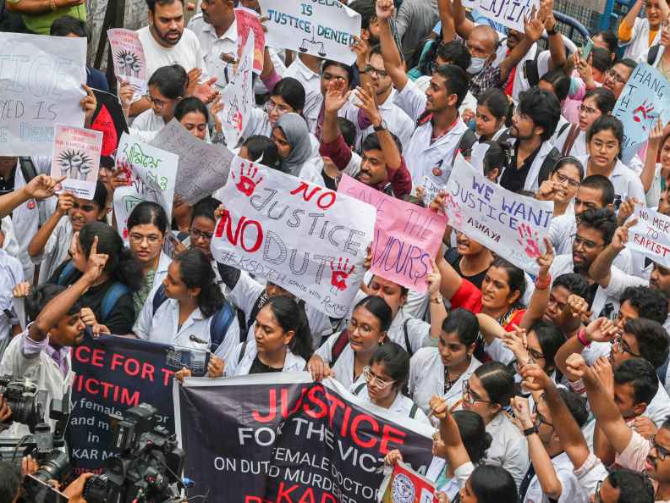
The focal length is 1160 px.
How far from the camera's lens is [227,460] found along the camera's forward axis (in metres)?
6.17

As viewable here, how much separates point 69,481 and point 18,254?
204 cm

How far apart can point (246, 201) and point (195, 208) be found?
0.66 meters

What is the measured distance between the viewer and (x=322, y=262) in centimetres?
694

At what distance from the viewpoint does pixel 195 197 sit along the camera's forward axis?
7.93 metres

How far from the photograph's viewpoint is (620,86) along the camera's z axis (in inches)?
395

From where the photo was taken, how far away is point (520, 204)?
705 centimetres

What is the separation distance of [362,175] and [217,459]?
9.38 ft

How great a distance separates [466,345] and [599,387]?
40.3 inches

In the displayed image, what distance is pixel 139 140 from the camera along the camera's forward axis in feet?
25.1

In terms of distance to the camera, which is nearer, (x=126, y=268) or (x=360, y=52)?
(x=126, y=268)

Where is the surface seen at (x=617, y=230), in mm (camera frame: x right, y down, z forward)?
(1748, -128, 7171)

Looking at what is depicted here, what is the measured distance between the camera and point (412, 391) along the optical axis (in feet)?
21.8

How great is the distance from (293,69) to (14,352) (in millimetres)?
4768

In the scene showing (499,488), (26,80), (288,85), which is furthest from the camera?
(288,85)

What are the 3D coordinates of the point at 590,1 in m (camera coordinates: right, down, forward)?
(3.34, -3.26, 15.11)

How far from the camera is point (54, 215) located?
7.50 metres

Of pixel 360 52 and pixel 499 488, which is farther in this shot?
pixel 360 52

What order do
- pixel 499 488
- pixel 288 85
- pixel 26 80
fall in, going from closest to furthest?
pixel 499 488
pixel 26 80
pixel 288 85

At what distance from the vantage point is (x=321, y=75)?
10.2 meters

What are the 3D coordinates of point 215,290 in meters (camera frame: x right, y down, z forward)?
(-0.71, 0.23, 6.87)

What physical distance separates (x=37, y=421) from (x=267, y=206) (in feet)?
7.06
